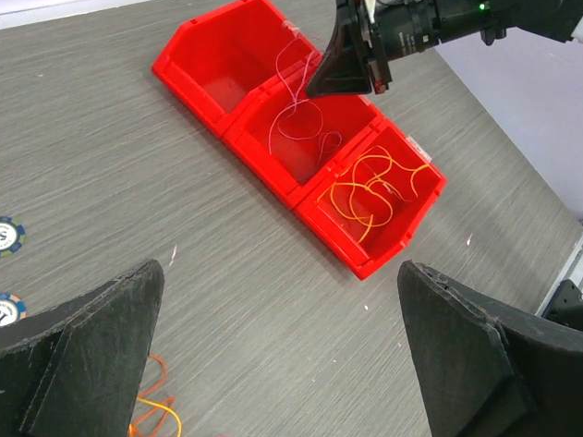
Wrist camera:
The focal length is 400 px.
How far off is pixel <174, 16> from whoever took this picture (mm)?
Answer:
562 millimetres, roughly.
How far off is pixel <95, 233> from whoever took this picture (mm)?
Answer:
406 millimetres, roughly.
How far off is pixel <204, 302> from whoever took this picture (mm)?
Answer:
421 millimetres, roughly.
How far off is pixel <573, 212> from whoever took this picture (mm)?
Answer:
767 millimetres, roughly.
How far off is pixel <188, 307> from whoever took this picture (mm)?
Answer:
413 millimetres, roughly.
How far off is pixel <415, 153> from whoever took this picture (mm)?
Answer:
530 millimetres, roughly.
